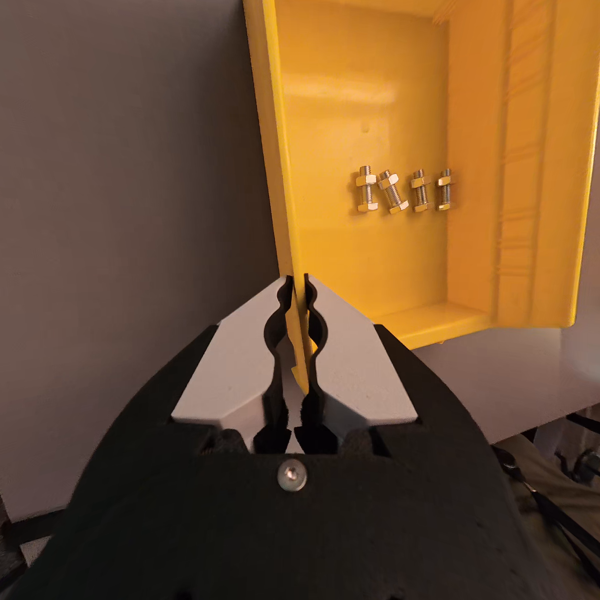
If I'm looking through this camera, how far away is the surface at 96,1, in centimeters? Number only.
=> 15.8
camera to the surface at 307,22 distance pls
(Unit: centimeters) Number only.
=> 19.2
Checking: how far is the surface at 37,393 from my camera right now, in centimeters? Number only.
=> 18.3
